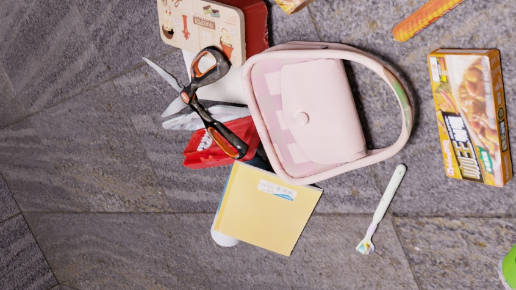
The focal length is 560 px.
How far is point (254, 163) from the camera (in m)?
0.960
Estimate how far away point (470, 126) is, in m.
0.608
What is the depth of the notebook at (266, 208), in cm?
93.2
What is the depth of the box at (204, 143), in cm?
93.6
